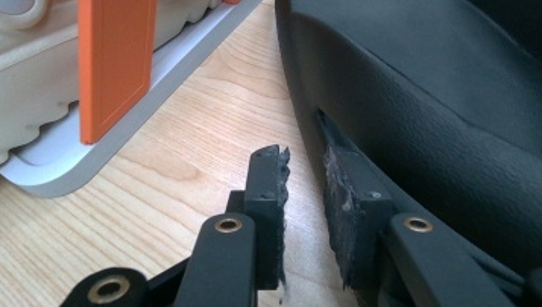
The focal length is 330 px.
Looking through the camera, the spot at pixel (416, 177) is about 9.2 centimetres away.
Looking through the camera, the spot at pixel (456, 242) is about 6.3 centimetres away.
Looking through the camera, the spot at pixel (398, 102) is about 9.9 centimetres away.
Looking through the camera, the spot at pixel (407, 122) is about 9.6 centimetres away.
